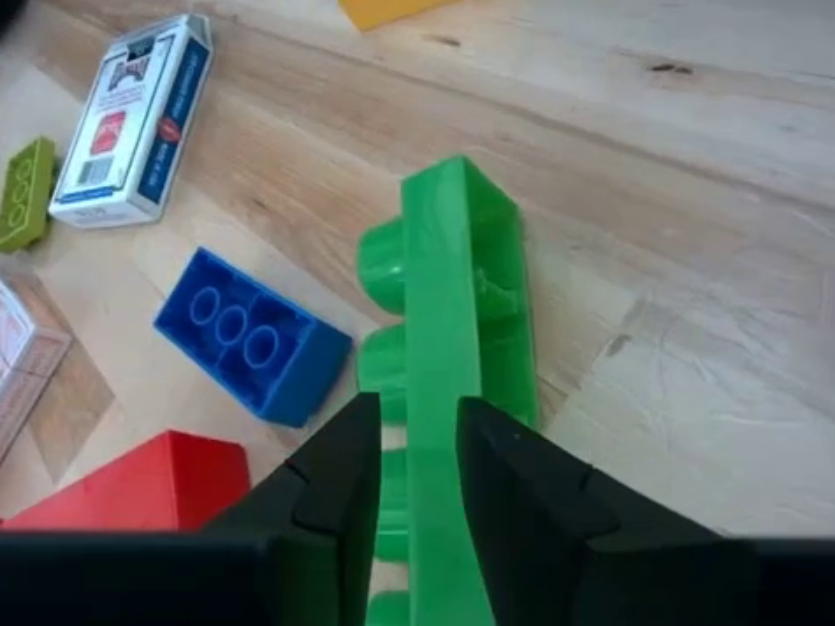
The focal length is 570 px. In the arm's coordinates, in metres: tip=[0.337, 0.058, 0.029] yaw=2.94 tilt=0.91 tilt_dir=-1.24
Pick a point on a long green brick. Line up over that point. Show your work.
Long green brick: at (445, 354)
Spot straight below the gripper: (451, 428)
Offset right in the picture ~ 0.000 m
Offset up in the picture ~ 0.016 m
Picture right, in the arm's axes = (cos(yaw), sin(yaw)) = (cos(2.94), sin(2.94)) = (-0.980, 0.200)
Picture up, in the arm's axes = (-sin(yaw), cos(yaw)) = (-0.200, -0.980)
Move = offset right * picture right + offset up * picture up = 0.000 * (-0.980, 0.200) + 0.016 * (-0.200, -0.980) = (-0.003, -0.016) m
Goal = tip + move = (0.337, 0.058) + (-0.003, -0.016) = (0.334, 0.042) m
Distance to move = sqrt((-0.003)**2 + (-0.016)**2) = 0.016 m
Lined up to begin with (within 0.02 m)? 0.016 < 0.02, so yes
